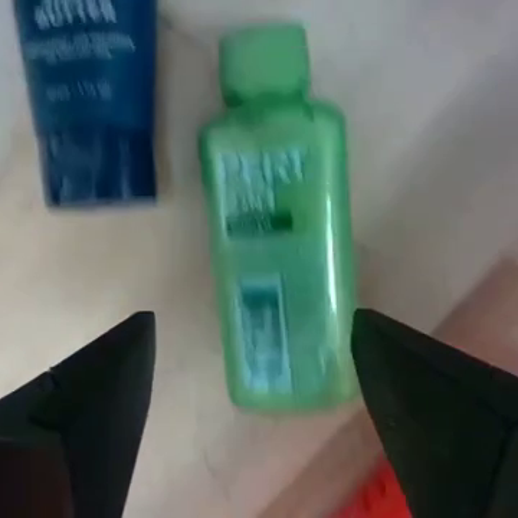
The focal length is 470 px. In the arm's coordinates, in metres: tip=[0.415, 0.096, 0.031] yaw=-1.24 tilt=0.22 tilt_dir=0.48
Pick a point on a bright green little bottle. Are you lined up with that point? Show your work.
Bright green little bottle: pixel (276, 216)
Going straight down, the gripper lands at: (262, 327)
Offset right in the image ≈ 0.002 m
Offset up in the image ≈ 0.028 m
Image right, in the arm's axes = (cos(yaw), sin(yaw)) = (cos(-1.24), sin(-1.24)) = (0.325, -0.946)
Image up, in the arm's axes = (-sin(yaw), cos(yaw)) = (0.946, 0.325)
Move = offset right × image right + offset up × image up = 0.002 × (0.325, -0.946) + 0.028 × (0.946, 0.325) = (0.027, 0.007) m
Goal = tip + move = (0.415, 0.096) + (0.027, 0.007) = (0.442, 0.103) m
Distance to move = √(0.027² + 0.007²) = 0.028 m
Lined up (within 0.02 m)? 0.028 ≥ 0.02, so no
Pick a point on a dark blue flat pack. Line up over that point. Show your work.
Dark blue flat pack: pixel (85, 101)
Going straight down, the gripper lands at: (262, 327)
Offset right in the image ≈ -0.043 m
Offset up in the image ≈ 0.055 m
Image right, in the arm's axes = (cos(yaw), sin(yaw)) = (cos(-1.24), sin(-1.24)) = (0.325, -0.946)
Image up, in the arm's axes = (-sin(yaw), cos(yaw)) = (0.946, 0.325)
Move = offset right × image right + offset up × image up = -0.043 × (0.325, -0.946) + 0.055 × (0.946, 0.325) = (0.038, 0.059) m
Goal = tip + move = (0.415, 0.096) + (0.038, 0.059) = (0.453, 0.155) m
Distance to move = √(0.038² + 0.059²) = 0.070 m
Lined up before the move (within 0.02 m)? 0.070 ≥ 0.02, so no
